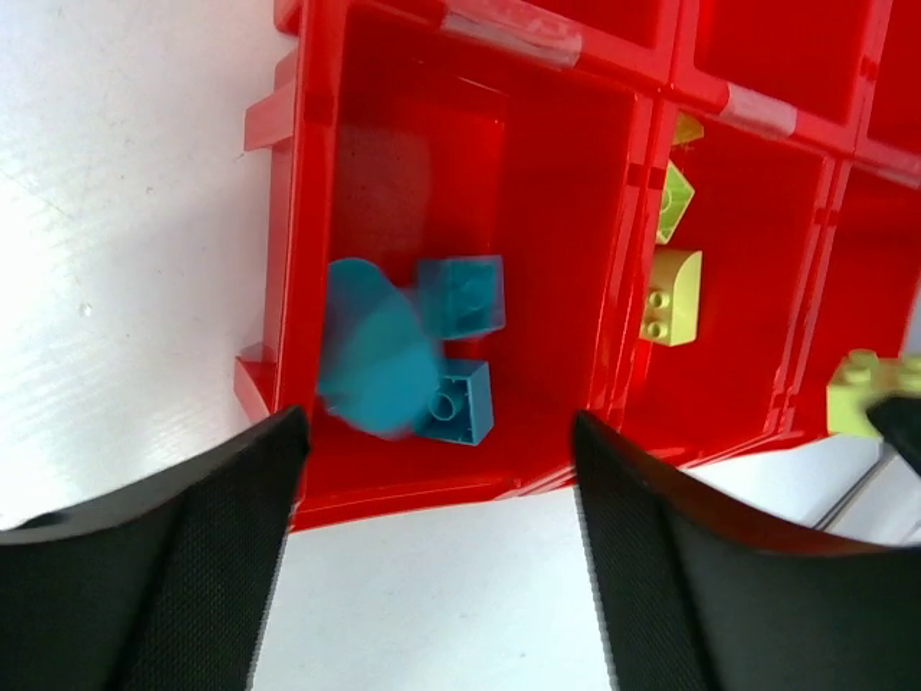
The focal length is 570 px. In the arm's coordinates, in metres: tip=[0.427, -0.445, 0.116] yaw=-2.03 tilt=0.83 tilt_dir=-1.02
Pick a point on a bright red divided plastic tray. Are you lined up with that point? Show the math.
Bright red divided plastic tray: at (429, 128)
Going straight down, the gripper lands at: (354, 366)
Offset right in the image ~ 0.046 m
Offset up in the image ~ 0.090 m
Image right, in the arm's axes = (cos(yaw), sin(yaw)) = (cos(-2.03), sin(-2.03)) = (-0.443, -0.896)
Image up, in the arm's axes = (-sin(yaw), cos(yaw)) = (0.896, -0.443)
Move = offset right * image right + offset up * image up = 0.046 * (-0.443, -0.896) + 0.090 * (0.896, -0.443) = (0.060, -0.081) m
New position = tip + move = (0.427, -0.445) + (0.060, -0.081) = (0.487, -0.526) m
Length of the move = sqrt(0.060**2 + (-0.081)**2) = 0.101 m
Lined up (within 0.02 m)? 0.101 >= 0.02, so no
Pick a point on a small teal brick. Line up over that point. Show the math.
Small teal brick: at (458, 418)
Going straight down, the gripper lands at: (354, 366)
Offset right in the image ~ 0.048 m
Offset up in the image ~ -0.029 m
Image right, in the arm's axes = (cos(yaw), sin(yaw)) = (cos(-2.03), sin(-2.03)) = (-0.443, -0.896)
Image up, in the arm's axes = (-sin(yaw), cos(yaw)) = (0.896, -0.443)
Move = offset right * image right + offset up * image up = 0.048 * (-0.443, -0.896) + (-0.029) * (0.896, -0.443) = (-0.047, -0.030) m
New position = tip + move = (0.427, -0.445) + (-0.047, -0.030) = (0.380, -0.475) m
Length of the move = sqrt((-0.047)**2 + (-0.030)**2) = 0.056 m
Already lined up (within 0.02 m)? 0.056 >= 0.02, so no
